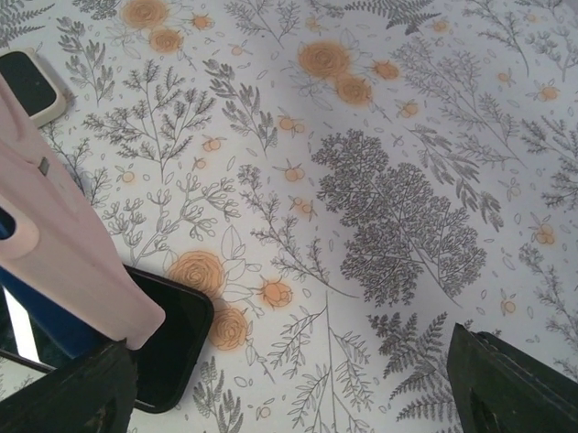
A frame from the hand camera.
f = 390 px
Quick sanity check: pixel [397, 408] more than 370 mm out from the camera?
no
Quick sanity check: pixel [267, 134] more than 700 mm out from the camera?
no
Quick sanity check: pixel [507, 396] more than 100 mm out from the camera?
no
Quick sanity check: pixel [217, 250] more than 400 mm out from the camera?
no
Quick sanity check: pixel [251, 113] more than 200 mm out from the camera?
yes
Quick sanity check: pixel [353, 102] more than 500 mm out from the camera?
no
